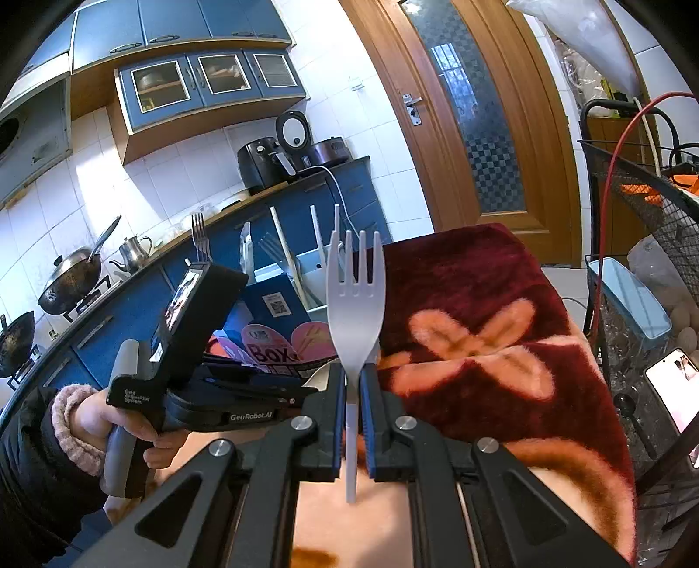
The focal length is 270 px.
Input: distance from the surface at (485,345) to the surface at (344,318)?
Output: Approx. 176 millimetres
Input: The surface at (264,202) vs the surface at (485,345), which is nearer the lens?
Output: The surface at (485,345)
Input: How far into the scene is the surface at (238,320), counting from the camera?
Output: Approx. 253 millimetres
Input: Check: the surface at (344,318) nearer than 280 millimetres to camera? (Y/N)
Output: Y
